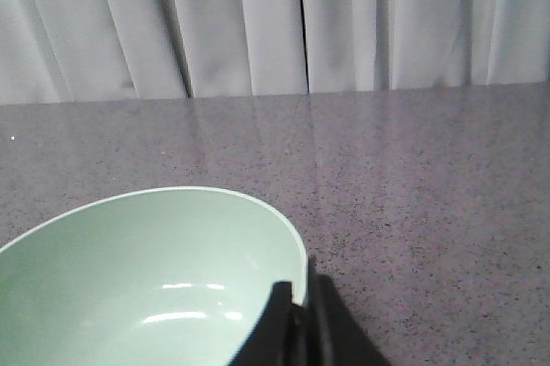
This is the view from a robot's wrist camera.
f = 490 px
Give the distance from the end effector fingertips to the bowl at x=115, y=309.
Approximately 27.4 cm.
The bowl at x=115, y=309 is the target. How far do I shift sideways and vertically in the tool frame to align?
Left by 13.1 cm; down by 13.7 cm.
